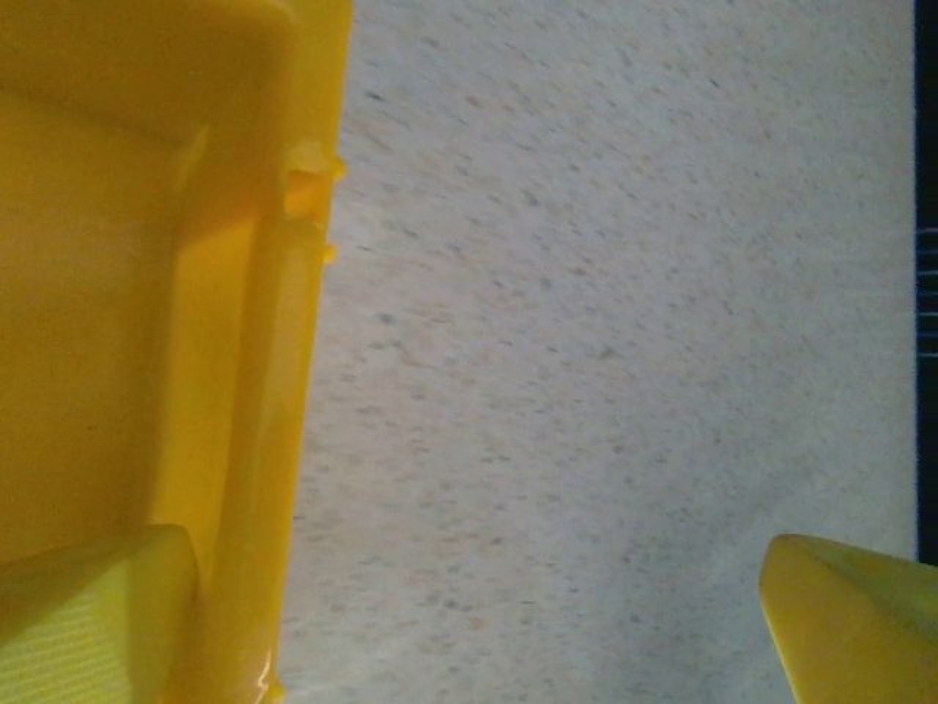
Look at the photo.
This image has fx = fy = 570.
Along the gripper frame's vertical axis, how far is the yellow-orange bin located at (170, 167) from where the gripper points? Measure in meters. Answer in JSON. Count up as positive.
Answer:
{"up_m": 0.050}
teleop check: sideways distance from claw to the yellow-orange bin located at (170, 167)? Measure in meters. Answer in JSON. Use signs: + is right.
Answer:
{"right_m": -0.076}
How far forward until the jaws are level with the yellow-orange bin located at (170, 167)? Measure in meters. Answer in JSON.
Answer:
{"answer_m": 0.075}
